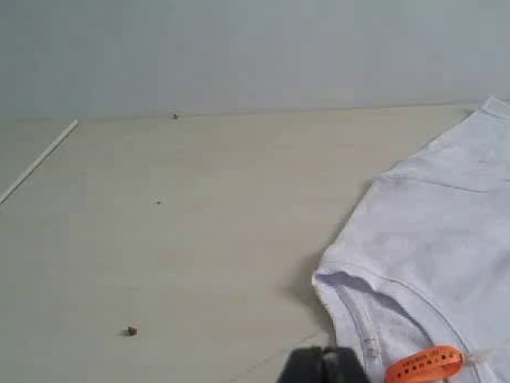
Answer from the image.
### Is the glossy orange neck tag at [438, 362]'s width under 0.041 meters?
yes

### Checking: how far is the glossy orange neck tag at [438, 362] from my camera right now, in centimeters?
~32.5 centimeters

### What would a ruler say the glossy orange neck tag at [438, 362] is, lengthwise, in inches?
~1.9 inches

